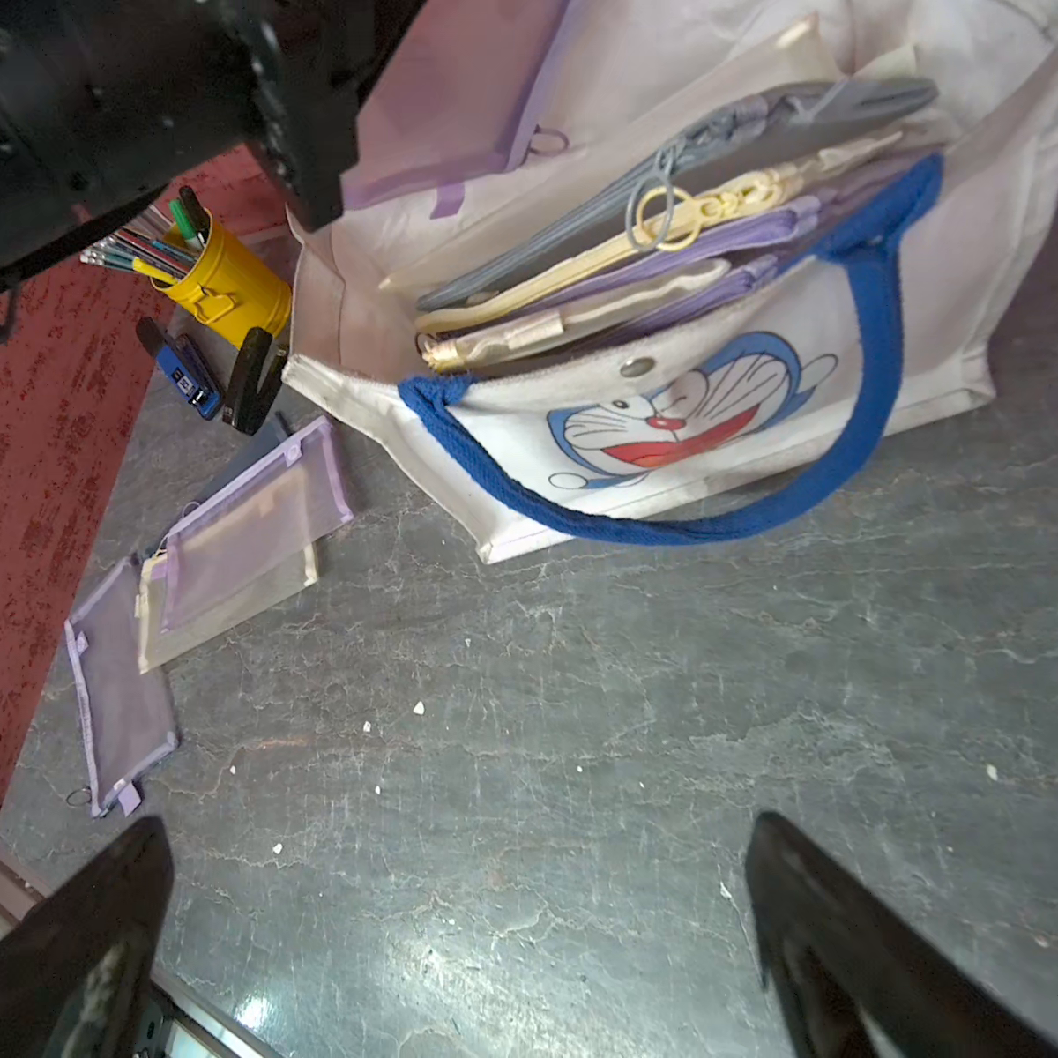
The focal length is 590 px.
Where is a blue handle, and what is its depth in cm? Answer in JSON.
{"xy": [860, 244], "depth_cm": 18.3}
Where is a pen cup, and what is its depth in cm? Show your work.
Position in the image: (232, 292)
Opposite edges: (202, 323), (258, 260)
Apparent size = √((258 - 202)² + (323 - 260)²) = 84 px
Actual size ≈ 8.7 cm
Depth = focal length × actual size / apparent size = 590 × 8.7 / 84 = 61.1 cm
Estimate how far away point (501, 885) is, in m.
0.381
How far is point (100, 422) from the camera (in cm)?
79.4
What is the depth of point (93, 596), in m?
0.673
